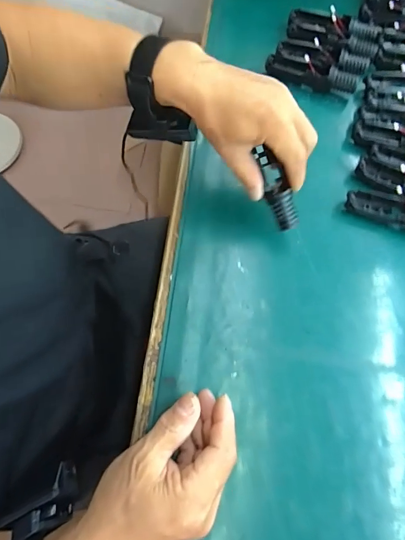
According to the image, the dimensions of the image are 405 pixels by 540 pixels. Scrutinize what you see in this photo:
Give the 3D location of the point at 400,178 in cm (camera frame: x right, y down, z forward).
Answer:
(22.8, -10.8, 41.2)

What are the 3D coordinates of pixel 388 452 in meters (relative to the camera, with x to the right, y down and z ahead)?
(0.168, 0.162, 0.337)

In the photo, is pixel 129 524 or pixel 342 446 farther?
pixel 342 446

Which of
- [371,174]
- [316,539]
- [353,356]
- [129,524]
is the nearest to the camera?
[129,524]

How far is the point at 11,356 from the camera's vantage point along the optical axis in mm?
280

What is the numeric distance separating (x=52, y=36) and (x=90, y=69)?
40mm

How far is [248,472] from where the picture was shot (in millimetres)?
328

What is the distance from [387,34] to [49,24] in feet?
1.494

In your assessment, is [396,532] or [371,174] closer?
[396,532]

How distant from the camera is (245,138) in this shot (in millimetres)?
315

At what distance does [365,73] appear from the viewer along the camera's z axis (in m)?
0.470

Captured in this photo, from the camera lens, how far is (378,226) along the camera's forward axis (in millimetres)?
415

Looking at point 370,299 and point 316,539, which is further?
point 370,299

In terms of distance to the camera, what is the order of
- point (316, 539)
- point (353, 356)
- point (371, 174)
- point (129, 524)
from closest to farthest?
1. point (129, 524)
2. point (316, 539)
3. point (353, 356)
4. point (371, 174)

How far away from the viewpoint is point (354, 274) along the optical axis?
0.394 meters

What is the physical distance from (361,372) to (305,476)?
108 mm

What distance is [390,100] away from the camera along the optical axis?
454 millimetres

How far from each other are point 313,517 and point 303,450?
0.050 m

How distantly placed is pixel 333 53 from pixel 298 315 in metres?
0.361

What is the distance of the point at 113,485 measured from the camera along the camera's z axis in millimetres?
267

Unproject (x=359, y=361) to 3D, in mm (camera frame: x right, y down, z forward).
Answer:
(154, 87, 360)

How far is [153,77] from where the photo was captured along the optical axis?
0.303 meters

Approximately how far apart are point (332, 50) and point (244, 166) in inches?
10.75
